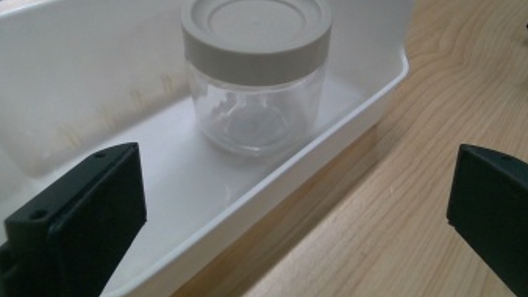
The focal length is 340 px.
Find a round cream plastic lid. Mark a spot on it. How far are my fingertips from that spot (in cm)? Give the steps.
Where the fingertips would meet: pixel (296, 158), depth ≈ 11.4 cm
Round cream plastic lid: pixel (256, 22), depth ≈ 18.0 cm
Forward = object depth − fingertip depth = 18.0 − 11.4 = 6.6 cm
Right of the fingertips ≈ -1.5 cm
Down from the fingertips ≈ -6.8 cm
Distance = √(forward² + right² + down²) = √(6.6² + (-1.5)² + (-6.8)²) = 9.6 cm
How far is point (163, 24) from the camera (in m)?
0.226
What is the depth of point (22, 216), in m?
0.059
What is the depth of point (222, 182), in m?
0.214
